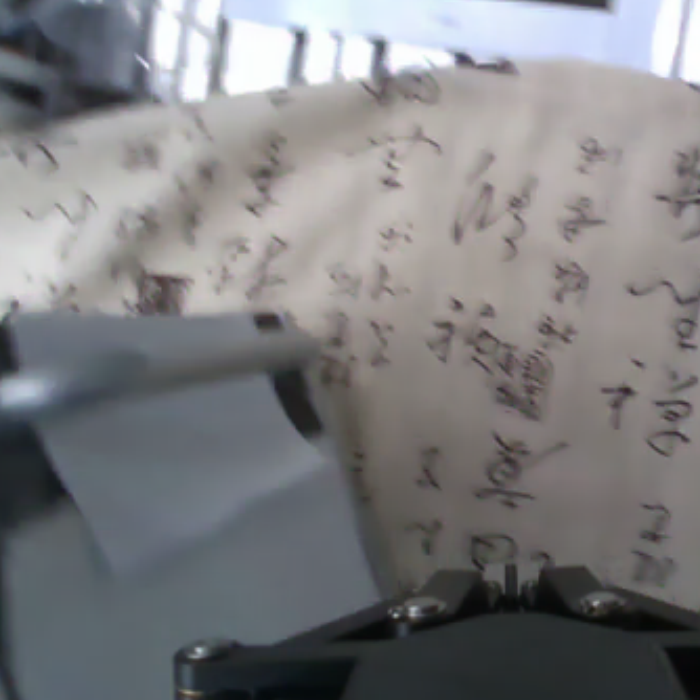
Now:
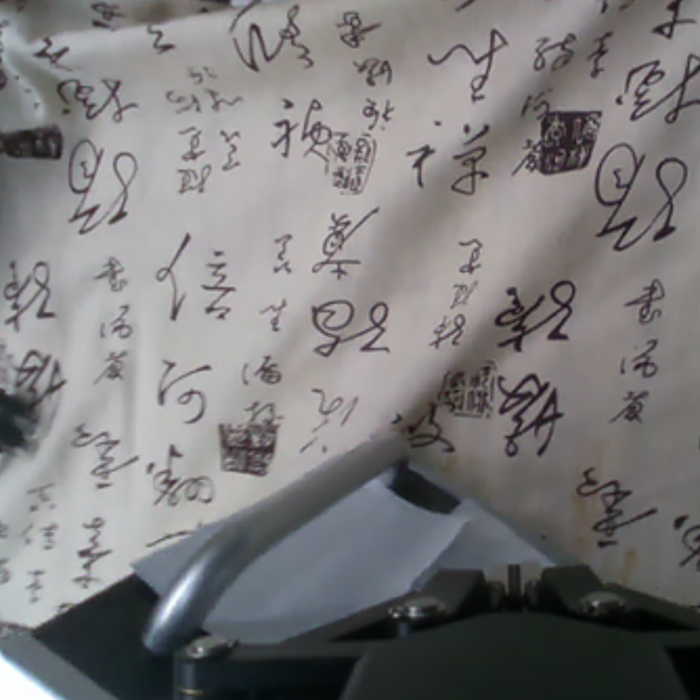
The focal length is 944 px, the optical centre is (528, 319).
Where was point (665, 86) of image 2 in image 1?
[241, 259]
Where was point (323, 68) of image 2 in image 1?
out of view
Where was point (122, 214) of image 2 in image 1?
out of view
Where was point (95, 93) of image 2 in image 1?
out of view
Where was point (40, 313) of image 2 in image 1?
out of view
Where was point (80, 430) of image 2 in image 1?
out of view
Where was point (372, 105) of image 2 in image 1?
out of view
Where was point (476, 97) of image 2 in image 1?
[58, 251]
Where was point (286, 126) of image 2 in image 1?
out of view
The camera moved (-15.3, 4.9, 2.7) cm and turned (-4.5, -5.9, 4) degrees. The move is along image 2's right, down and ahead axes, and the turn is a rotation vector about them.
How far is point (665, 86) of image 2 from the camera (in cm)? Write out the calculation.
Same point in image 1: (241, 259)
Lens distortion: small
With the camera's turn undone = (241, 259) rotated by (4.5, 5.9, -4) degrees = (337, 203)
Parallax in x = 337 - 665 = -328 px
Pixels from centre = 337 - 528 = -191 px
Depth = (focal length · move right - pixels from centre · move ahead) / parallax = (944 · (-15.3) - (-191) · 2.7) / (-328) = (-14443.2 - (-515.7)) / (-328) = -13927.5 / (-328) = 42.5 cm
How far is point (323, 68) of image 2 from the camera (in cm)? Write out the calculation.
Same point in image 1: out of view, so can't triangulate
Depth ≈ 45.0 cm
